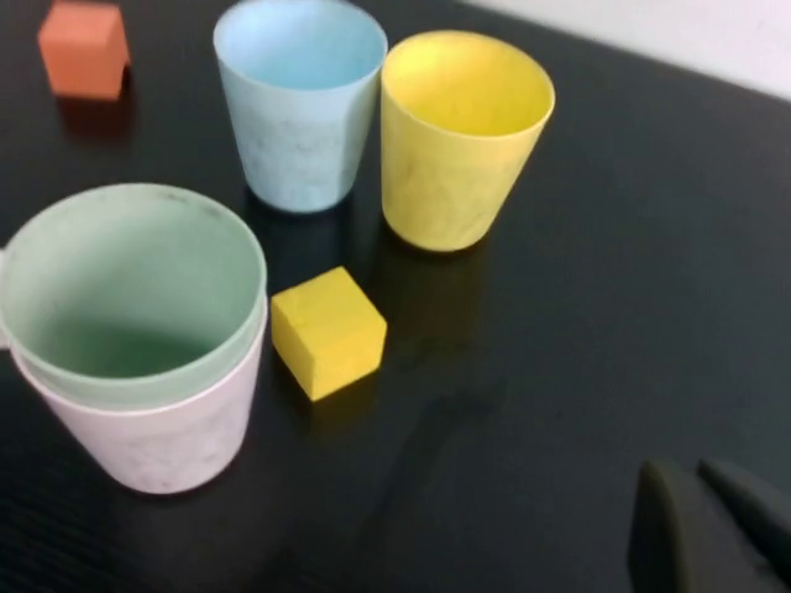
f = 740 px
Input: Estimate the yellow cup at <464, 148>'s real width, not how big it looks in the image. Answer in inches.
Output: Roughly 2.8 inches.
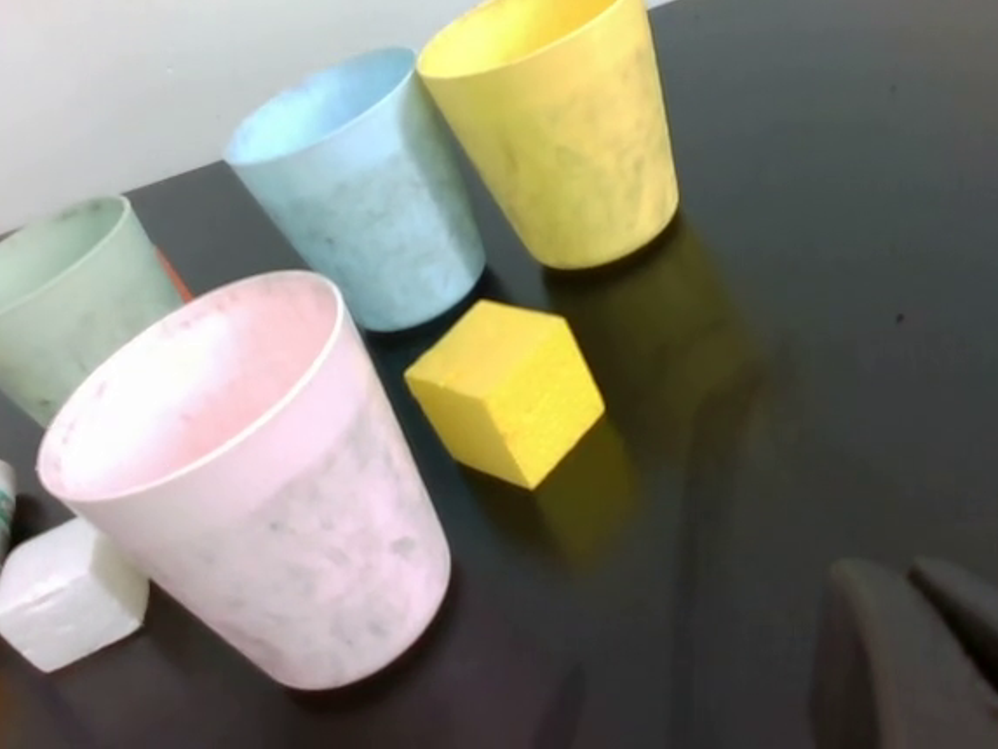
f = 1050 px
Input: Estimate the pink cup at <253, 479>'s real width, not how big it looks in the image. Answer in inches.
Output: Roughly 2.6 inches.
